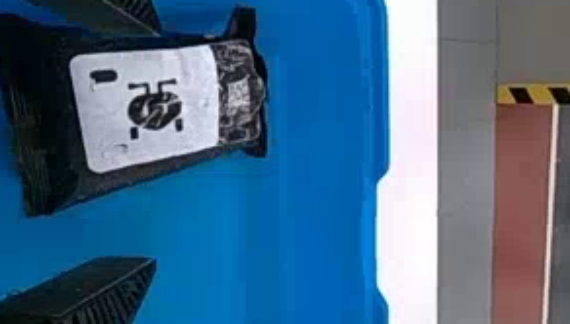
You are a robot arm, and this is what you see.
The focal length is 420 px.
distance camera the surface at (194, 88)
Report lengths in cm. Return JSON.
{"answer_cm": 21.1}
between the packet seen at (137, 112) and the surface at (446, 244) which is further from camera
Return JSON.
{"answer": "surface at (446, 244)"}
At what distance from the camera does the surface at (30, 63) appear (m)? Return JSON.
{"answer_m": 0.188}
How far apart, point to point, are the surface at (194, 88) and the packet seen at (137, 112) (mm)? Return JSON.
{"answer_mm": 29}
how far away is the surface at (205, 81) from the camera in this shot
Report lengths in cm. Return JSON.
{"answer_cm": 21.4}
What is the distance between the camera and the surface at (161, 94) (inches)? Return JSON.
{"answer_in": 8.0}
